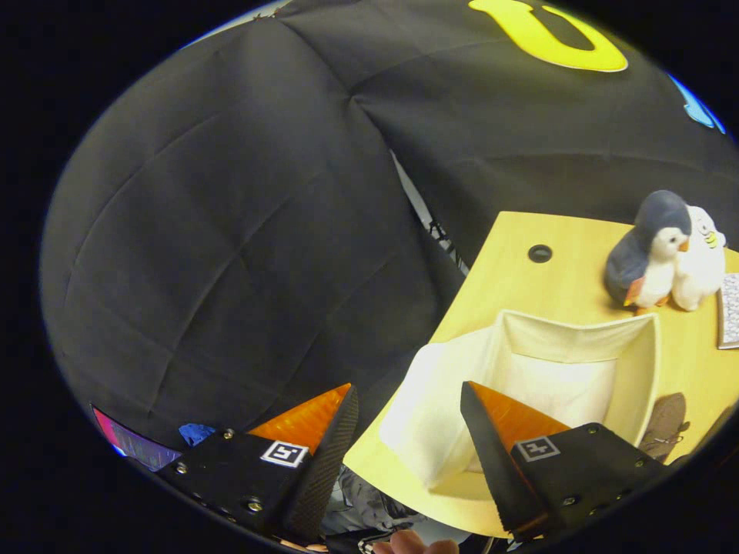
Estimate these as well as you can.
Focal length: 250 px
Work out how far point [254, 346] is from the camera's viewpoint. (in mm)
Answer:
649
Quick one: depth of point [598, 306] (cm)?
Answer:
31.4
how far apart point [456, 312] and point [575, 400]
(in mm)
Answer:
323
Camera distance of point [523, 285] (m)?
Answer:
0.448
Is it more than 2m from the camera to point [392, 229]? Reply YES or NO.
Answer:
NO
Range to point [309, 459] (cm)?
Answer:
6.5
